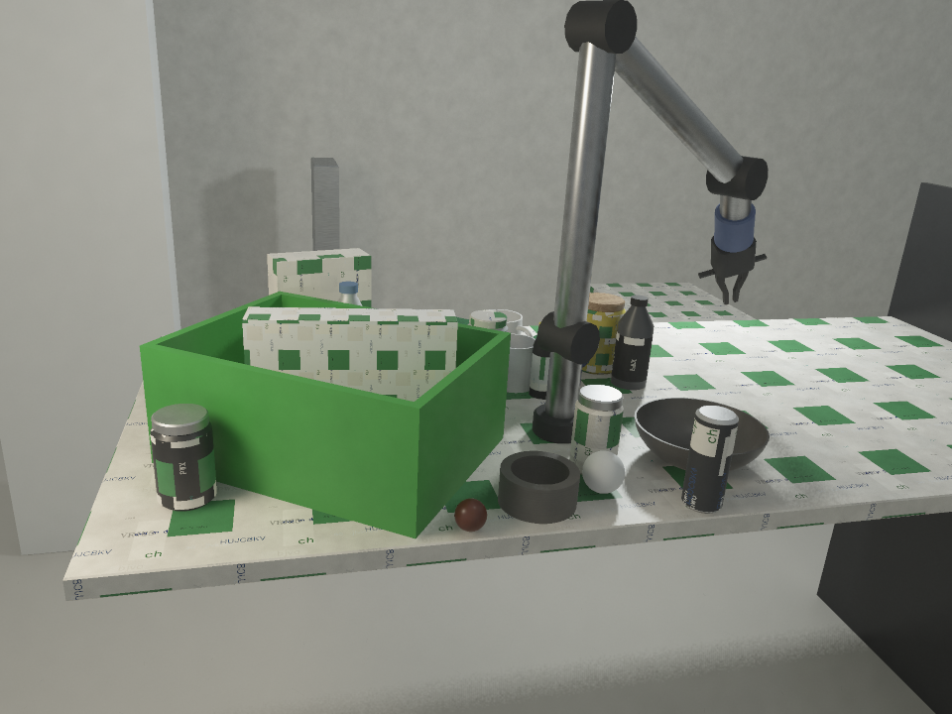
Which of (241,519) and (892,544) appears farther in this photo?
(892,544)

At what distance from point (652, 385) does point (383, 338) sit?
0.58 meters

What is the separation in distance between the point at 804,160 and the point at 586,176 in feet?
11.32

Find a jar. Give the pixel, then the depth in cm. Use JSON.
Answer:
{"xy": [183, 456], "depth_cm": 91.4}

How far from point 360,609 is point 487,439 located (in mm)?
1163

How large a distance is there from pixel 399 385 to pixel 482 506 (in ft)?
0.77

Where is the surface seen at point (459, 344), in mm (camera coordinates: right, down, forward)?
(-24, -18, 1140)

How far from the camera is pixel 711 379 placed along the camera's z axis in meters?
1.46

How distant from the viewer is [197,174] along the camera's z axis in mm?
3377

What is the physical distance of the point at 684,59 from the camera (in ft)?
12.09

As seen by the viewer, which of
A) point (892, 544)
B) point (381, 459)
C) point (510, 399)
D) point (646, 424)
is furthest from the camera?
point (892, 544)

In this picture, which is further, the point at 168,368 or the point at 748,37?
the point at 748,37

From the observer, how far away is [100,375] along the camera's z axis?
207.8cm

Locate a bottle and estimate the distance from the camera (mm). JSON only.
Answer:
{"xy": [633, 346], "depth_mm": 1356}

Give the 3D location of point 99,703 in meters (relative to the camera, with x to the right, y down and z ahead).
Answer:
(-0.844, 0.777, 1.729)

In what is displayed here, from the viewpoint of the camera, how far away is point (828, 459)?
1.17m

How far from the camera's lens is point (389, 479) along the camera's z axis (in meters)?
0.90

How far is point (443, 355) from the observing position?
106.9cm

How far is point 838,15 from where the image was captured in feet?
12.40
